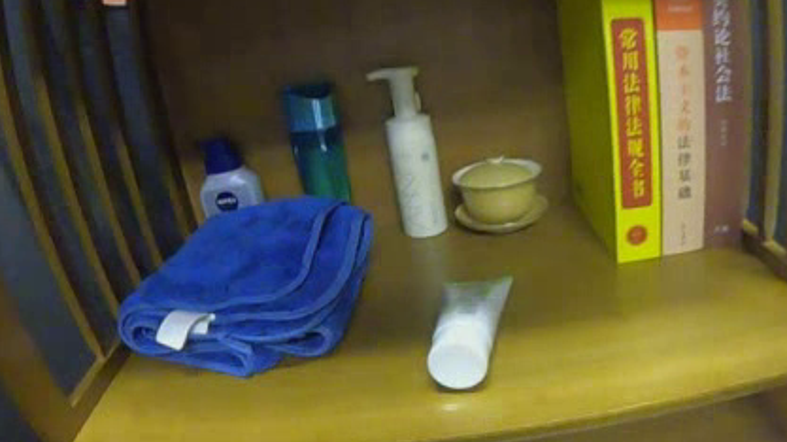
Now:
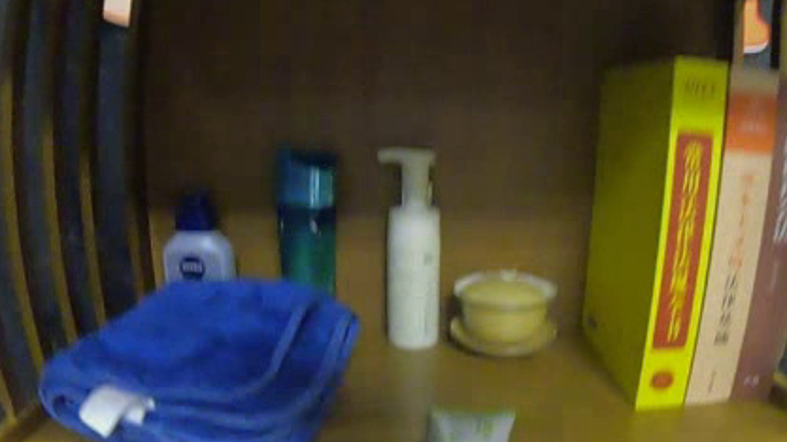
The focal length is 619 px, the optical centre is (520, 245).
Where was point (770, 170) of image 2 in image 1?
[703, 42]
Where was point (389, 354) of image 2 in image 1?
[406, 242]
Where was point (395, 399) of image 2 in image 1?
[414, 277]
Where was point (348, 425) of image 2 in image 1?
[375, 304]
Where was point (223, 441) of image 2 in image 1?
[274, 333]
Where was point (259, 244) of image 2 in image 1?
[280, 169]
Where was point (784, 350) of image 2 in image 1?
[747, 199]
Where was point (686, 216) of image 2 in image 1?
[631, 91]
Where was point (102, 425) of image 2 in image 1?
[176, 343]
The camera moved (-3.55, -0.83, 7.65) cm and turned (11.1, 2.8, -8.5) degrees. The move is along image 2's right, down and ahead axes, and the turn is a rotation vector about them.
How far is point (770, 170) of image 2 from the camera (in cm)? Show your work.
In image 1: (703, 42)
Lens distortion: too large to triangulate
Estimated depth ≈ 39.9 cm
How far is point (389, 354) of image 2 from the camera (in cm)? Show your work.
In image 1: (406, 242)
Lens distortion: too large to triangulate
Estimated depth ≈ 49.7 cm
